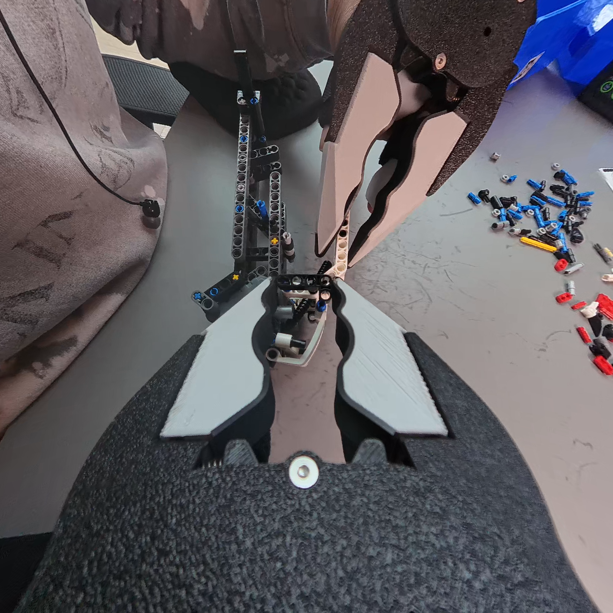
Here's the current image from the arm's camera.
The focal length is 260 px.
In terms of distance to the camera, between the point at (x=164, y=31) and the point at (x=331, y=568) the larger belongs to the point at (x=164, y=31).
In terms of distance to the camera, between the point at (x=279, y=209) and the point at (x=182, y=391) the larger belongs to the point at (x=279, y=209).
In terms of distance to the camera, between the point at (x=23, y=520) and the point at (x=534, y=460) the larger belongs to the point at (x=534, y=460).
The point at (x=318, y=347) is at a depth of 208 millimeters.
Taking depth into account, the point at (x=534, y=460) and the point at (x=23, y=520) are 345 millimeters apart.
